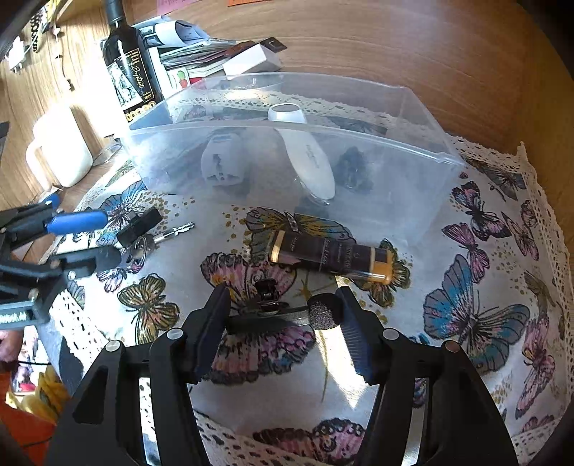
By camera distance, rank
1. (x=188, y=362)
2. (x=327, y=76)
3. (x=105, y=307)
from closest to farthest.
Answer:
(x=188, y=362) → (x=105, y=307) → (x=327, y=76)

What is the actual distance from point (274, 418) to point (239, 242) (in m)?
0.113

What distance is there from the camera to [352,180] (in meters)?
0.122

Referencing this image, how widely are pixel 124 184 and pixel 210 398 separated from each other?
0.240m

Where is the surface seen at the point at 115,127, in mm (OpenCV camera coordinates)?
(-341, -227, 316)

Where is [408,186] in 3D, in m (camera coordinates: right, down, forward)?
(0.073, -0.030, 0.110)

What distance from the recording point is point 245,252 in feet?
0.479

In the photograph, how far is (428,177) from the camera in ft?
0.325

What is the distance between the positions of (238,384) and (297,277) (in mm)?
72

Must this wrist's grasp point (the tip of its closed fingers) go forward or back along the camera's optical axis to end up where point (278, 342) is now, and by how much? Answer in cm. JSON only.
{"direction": "back", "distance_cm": 2.0}

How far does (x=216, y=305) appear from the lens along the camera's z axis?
0.096 m

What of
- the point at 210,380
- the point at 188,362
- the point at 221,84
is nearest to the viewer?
the point at 188,362

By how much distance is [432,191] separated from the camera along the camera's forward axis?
0.343 ft

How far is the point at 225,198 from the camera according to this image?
0.569 ft

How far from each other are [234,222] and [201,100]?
0.695 feet

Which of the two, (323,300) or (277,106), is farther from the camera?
(277,106)

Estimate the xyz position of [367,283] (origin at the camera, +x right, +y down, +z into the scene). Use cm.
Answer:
(5.3, 2.8, 12.8)

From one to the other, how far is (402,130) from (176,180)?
8.93 inches

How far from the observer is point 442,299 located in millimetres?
113

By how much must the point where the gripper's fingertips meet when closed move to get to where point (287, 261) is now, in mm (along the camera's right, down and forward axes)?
(3, -23, 3)

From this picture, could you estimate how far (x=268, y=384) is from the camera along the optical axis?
9.5cm

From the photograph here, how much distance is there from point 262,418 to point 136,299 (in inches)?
4.36

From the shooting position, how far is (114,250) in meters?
0.115

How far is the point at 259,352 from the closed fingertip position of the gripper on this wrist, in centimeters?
3.6

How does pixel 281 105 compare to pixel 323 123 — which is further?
pixel 323 123

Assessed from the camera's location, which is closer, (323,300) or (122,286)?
(323,300)

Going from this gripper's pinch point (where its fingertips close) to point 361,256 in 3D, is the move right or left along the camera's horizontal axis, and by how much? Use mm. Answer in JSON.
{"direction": "right", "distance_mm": 47}
